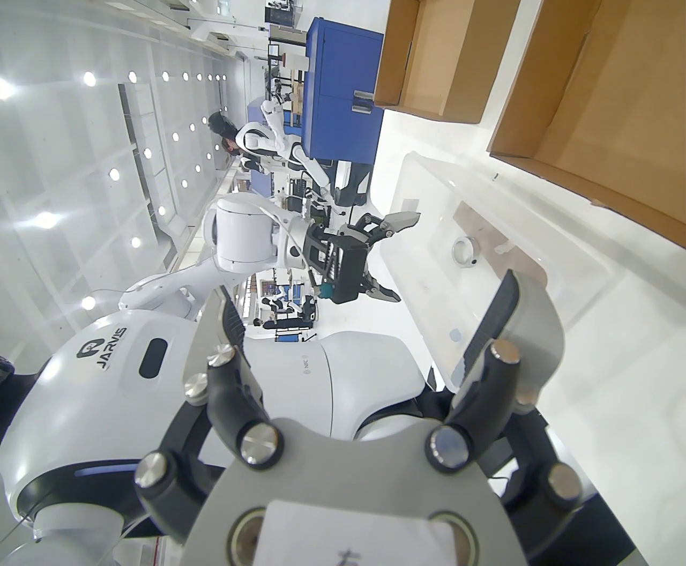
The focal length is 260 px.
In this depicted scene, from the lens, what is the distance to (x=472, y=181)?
34.4cm

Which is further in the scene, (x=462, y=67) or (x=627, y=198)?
(x=462, y=67)

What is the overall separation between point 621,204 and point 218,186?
22.990 feet

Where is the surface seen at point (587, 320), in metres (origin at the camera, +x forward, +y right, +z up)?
(0.249, 0.238, -0.052)

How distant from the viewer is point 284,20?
4.42m

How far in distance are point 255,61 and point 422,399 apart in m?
7.55

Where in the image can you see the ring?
(463, 251)

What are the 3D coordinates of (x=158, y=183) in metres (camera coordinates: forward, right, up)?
(4.600, -3.620, 1.612)

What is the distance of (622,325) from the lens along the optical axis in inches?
8.71

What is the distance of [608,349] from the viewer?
232 mm

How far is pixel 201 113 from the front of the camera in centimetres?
574.6

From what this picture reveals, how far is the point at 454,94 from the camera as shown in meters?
0.35

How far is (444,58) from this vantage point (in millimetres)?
450

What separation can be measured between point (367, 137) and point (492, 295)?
1293 mm

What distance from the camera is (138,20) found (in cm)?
356.6

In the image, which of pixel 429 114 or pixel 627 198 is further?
pixel 429 114

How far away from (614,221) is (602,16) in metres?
0.20
